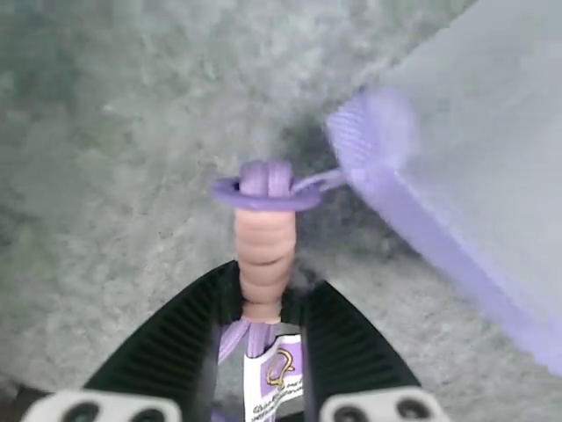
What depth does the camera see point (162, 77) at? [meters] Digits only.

0.100

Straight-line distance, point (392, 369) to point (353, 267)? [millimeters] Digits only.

50

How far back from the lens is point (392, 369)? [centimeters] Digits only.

8.6

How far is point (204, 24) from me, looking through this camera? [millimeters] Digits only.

93

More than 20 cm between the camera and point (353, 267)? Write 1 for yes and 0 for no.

0

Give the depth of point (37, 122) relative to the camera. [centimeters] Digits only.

10.5

